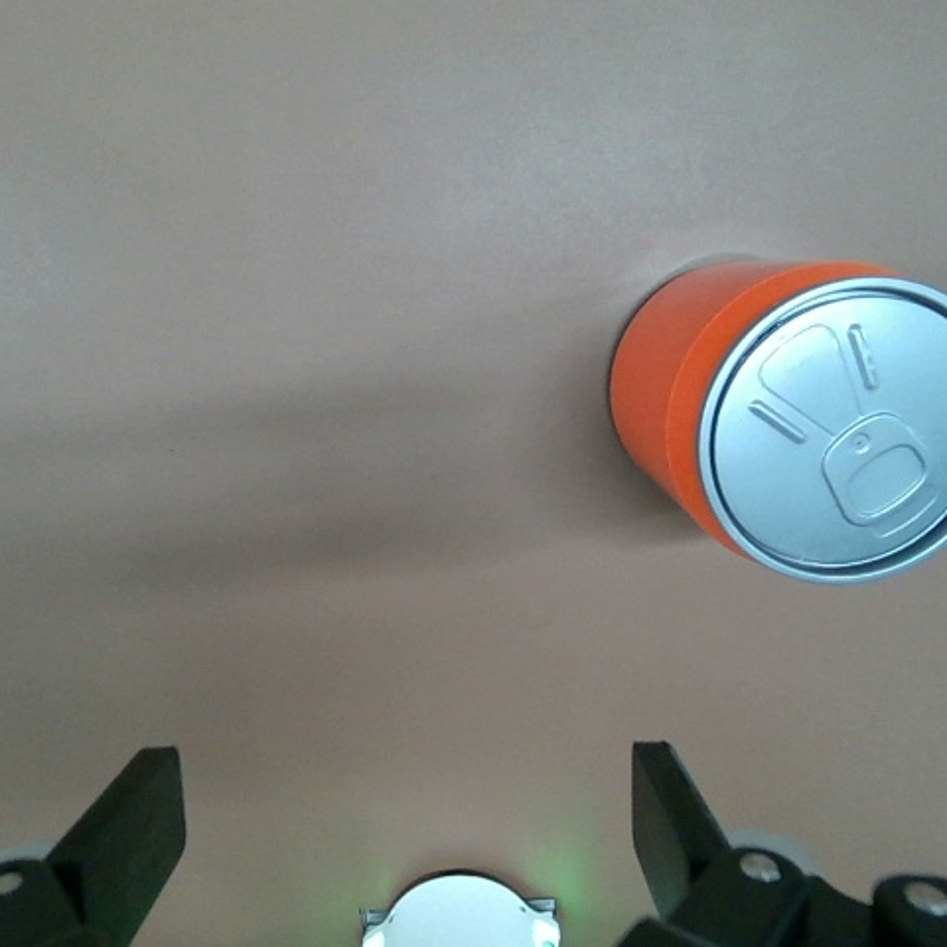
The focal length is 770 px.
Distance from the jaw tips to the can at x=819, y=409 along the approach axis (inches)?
9.4

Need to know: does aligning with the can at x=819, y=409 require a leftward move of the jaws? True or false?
false

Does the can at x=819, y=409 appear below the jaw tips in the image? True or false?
false

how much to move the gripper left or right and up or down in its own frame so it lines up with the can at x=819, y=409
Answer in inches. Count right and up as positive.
[7.9, 2.7]

